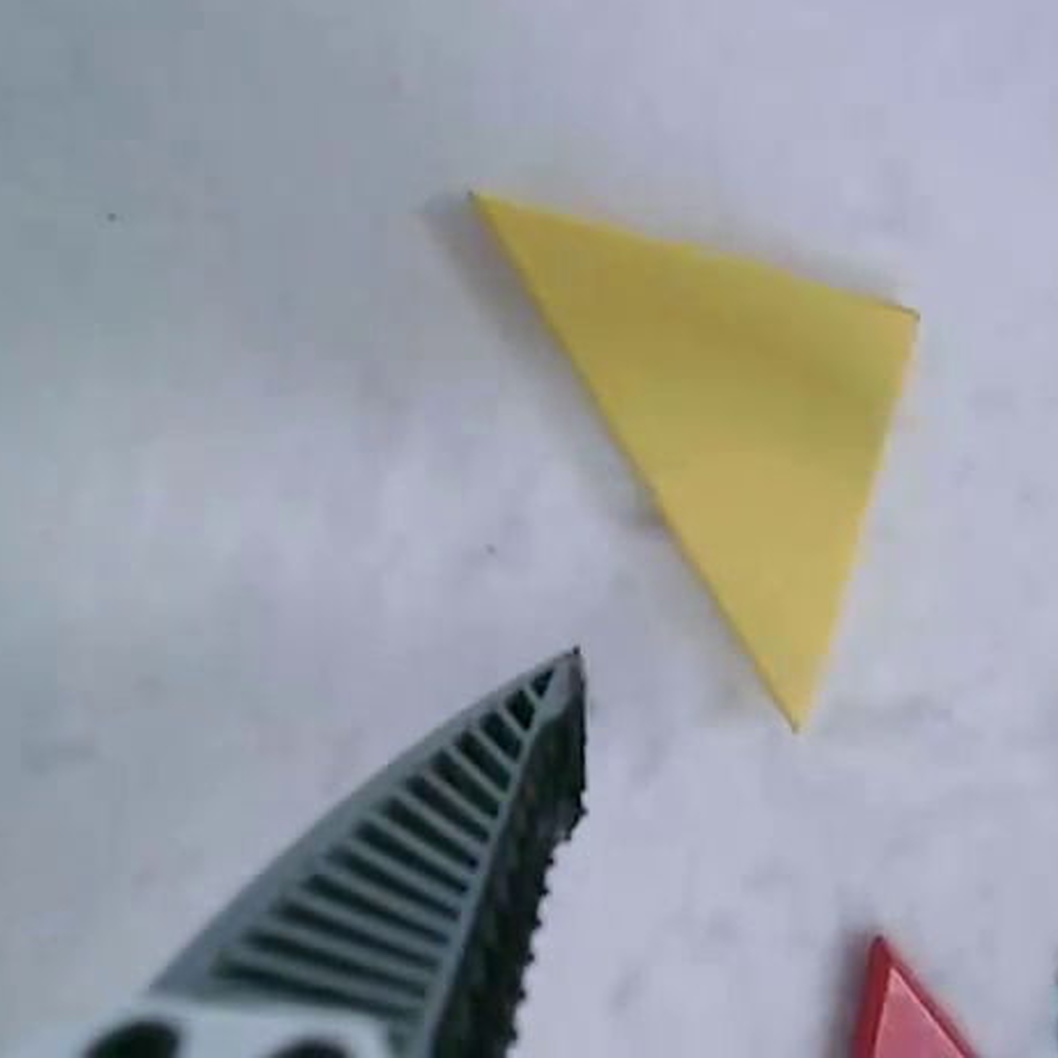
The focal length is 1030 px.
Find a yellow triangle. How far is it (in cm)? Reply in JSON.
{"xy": [714, 428], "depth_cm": 16.2}
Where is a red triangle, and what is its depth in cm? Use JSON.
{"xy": [903, 1010], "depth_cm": 17.4}
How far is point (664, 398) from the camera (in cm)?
16.1
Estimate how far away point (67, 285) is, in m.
0.152
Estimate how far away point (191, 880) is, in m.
0.169
